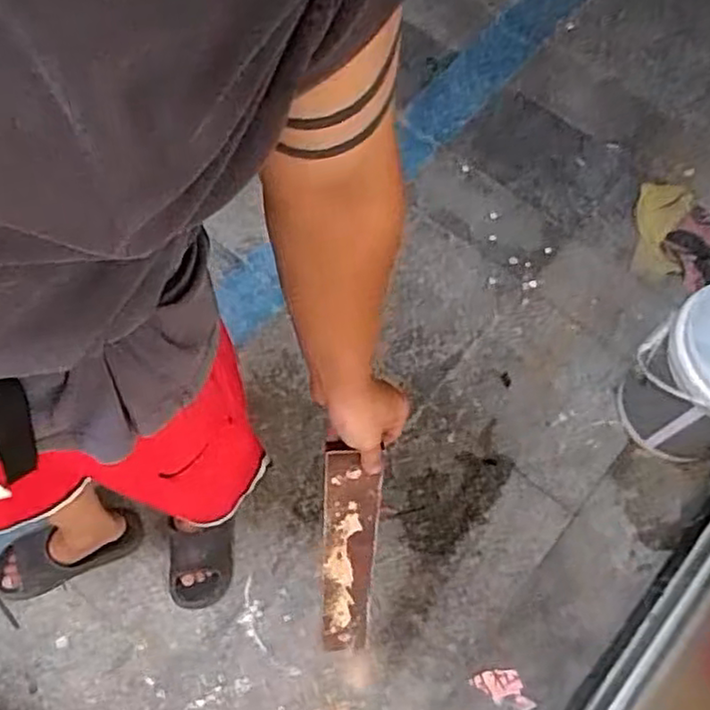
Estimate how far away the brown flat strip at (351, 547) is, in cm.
88.9
